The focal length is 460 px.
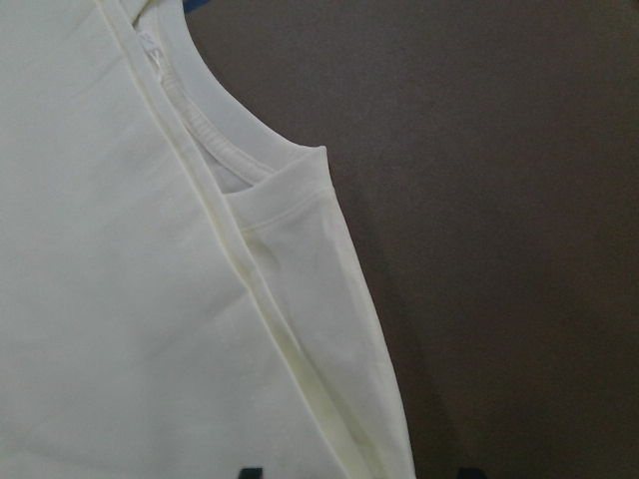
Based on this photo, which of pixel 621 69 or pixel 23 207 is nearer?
pixel 621 69

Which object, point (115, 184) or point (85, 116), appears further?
point (85, 116)

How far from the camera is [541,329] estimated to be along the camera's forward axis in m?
0.164

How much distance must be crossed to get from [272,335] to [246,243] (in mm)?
43

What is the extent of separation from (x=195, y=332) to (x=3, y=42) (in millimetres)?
257

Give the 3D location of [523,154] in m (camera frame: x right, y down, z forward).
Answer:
(0.084, -0.035, 0.192)

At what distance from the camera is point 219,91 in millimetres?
241

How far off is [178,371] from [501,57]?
0.198 meters

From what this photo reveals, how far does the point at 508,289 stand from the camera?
0.172 metres

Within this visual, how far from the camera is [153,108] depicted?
24.5 cm

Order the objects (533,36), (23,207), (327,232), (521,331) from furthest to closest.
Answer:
(23,207), (533,36), (327,232), (521,331)

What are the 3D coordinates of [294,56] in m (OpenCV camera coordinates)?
(-0.014, -0.095, 0.241)

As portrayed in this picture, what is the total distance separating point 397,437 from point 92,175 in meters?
0.192

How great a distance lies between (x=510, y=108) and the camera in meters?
0.202

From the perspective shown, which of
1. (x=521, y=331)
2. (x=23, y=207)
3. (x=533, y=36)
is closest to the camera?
(x=521, y=331)

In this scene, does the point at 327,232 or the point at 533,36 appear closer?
the point at 327,232

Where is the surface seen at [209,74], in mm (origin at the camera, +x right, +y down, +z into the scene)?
(-60, -88, 248)

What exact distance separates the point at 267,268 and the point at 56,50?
213 mm

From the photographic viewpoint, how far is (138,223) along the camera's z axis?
21.8cm

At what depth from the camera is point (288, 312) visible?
18.3 cm

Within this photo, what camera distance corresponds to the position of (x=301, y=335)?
178 millimetres

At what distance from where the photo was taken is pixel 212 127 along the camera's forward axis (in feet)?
0.762

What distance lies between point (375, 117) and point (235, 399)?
13.7 centimetres
